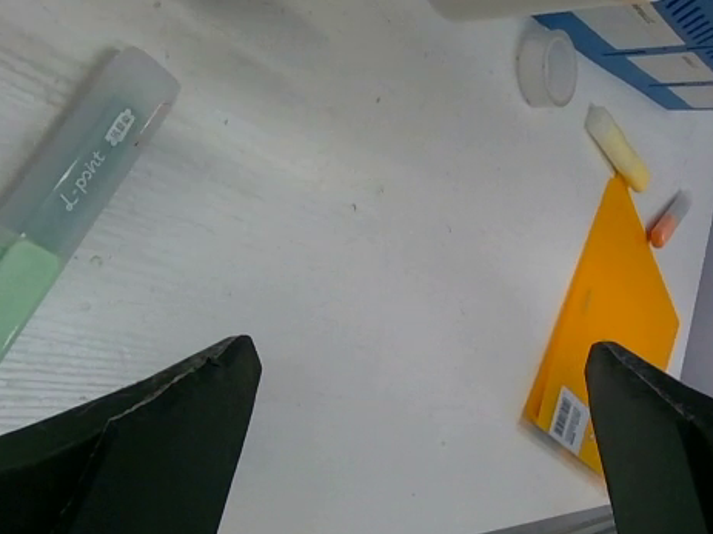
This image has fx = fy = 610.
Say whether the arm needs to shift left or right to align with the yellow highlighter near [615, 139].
right
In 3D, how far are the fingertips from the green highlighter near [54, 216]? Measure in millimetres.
127
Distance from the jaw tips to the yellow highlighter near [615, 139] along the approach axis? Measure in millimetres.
334
